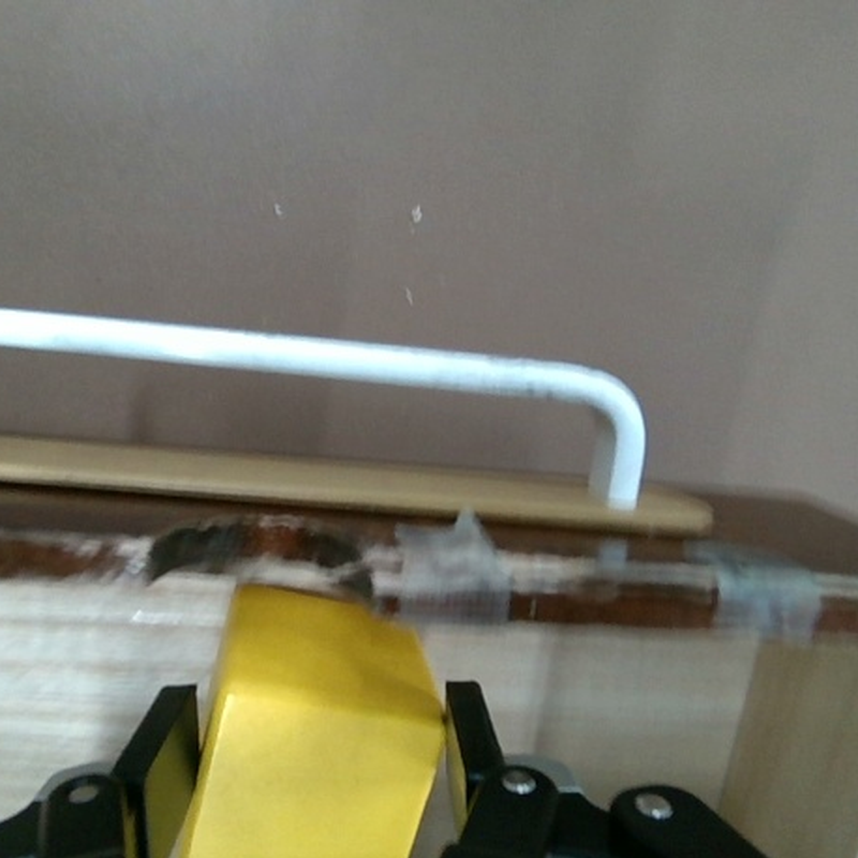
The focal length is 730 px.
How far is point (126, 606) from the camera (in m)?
0.188
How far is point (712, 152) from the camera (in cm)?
29.0
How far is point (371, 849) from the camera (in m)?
0.149
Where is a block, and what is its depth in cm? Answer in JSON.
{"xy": [311, 750], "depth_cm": 14.1}
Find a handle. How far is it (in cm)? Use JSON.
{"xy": [251, 347], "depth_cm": 15.1}
